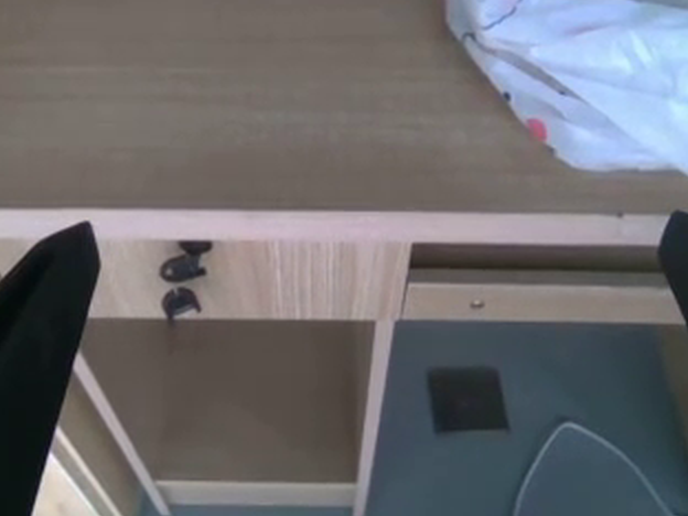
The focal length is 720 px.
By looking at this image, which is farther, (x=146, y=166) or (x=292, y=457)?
(x=292, y=457)

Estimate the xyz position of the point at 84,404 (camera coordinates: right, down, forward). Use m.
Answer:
(-0.271, 0.154, 0.737)

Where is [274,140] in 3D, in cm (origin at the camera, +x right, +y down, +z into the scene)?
(-4.5, -7.5, 46.5)

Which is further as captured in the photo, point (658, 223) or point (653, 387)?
point (653, 387)

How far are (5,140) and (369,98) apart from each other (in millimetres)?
239

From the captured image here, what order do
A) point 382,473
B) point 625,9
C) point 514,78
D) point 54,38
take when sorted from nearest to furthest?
point 625,9 → point 514,78 → point 54,38 → point 382,473

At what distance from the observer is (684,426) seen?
3.625 ft

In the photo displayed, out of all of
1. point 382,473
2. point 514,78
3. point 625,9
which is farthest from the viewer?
point 382,473

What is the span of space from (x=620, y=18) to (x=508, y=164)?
0.103 meters

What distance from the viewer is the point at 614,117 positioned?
0.422 metres

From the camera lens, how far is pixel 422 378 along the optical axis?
115.4 centimetres

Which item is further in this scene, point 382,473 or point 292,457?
point 382,473

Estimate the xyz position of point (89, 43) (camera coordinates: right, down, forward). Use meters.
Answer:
(-0.184, -0.155, 0.515)

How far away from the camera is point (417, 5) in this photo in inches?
21.92

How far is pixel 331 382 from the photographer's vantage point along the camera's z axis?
99.4 centimetres

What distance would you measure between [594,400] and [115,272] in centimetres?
88.2

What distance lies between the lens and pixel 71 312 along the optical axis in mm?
116

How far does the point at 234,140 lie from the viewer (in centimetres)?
46.4

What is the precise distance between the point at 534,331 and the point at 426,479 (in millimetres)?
325

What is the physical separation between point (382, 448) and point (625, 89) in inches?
30.75

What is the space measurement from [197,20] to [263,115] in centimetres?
11.6

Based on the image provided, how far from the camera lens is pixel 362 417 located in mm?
766

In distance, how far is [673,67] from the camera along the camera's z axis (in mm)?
395
